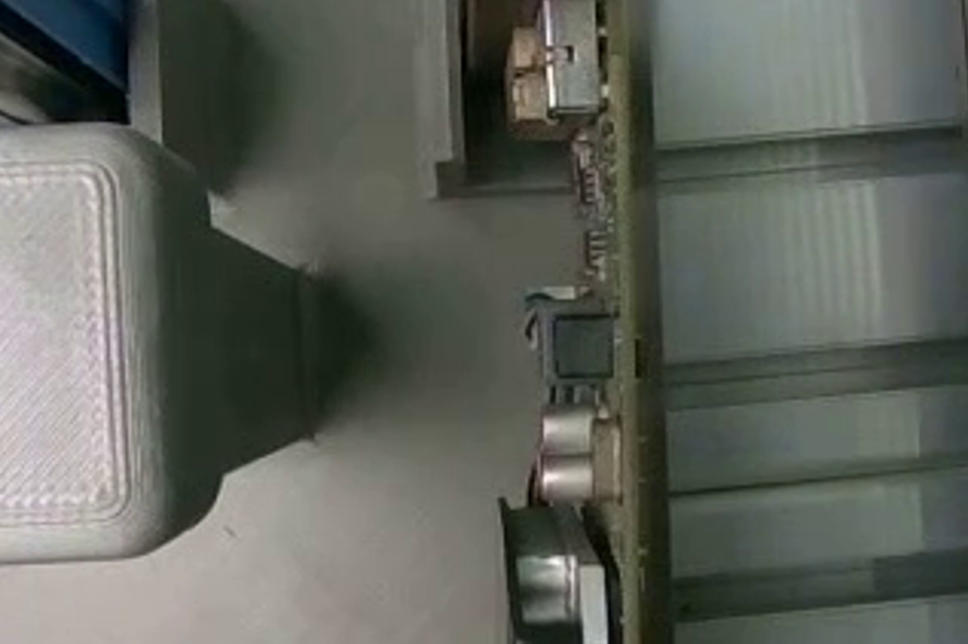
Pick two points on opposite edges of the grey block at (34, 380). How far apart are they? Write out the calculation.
True size ≈ 2.8 cm
Edges: (21, 130), (45, 563)
Size in pixels = √((45 − 21)² + (563 − 130)²) = 434 px
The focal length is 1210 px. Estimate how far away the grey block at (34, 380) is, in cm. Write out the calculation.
Depth = focal length × true size / size in pixels = 1210 × 2.8 / 434 = 7.8 cm
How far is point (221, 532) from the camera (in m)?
0.22
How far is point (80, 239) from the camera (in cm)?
7.7
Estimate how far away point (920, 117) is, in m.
0.22
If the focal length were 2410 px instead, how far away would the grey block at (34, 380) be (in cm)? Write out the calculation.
Depth = focal length × true size / size in pixels = 2410 × 2.8 / 434 = 15.5 cm
